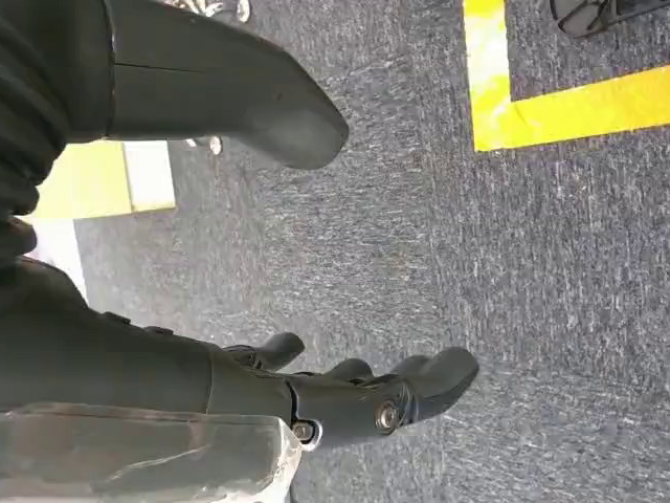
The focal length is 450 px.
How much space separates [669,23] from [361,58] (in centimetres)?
43.6

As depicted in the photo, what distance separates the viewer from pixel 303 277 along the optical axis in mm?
987

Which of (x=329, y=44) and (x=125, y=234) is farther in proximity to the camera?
(x=125, y=234)

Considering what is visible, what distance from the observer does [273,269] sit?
107.2 centimetres

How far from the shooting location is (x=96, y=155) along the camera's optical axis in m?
1.329

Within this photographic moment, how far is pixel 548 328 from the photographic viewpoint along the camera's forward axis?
59.5cm

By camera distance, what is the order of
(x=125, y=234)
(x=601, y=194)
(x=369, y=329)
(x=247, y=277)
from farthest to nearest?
(x=125, y=234) → (x=247, y=277) → (x=369, y=329) → (x=601, y=194)

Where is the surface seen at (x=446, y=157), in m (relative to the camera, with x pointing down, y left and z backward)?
(-0.139, -0.165, -0.666)

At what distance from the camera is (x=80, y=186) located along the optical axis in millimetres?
1320

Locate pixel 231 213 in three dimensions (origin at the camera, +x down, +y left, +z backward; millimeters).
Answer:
(-97, 262, -1165)

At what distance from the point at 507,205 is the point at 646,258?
0.177 meters

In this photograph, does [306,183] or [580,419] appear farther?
[306,183]

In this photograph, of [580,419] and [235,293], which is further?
[235,293]

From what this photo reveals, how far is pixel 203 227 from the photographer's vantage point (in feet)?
4.263

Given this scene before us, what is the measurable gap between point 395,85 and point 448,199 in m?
0.202

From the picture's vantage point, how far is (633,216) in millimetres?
494

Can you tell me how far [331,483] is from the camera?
1.057 meters

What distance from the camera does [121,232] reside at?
5.866 ft

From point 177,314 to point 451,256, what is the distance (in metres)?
1.143

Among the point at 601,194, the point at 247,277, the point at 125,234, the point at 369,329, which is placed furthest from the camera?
the point at 125,234

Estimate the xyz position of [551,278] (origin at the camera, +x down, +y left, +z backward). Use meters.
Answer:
(0.035, -0.282, -0.579)

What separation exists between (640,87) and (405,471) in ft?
2.420

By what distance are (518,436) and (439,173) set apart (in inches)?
16.14
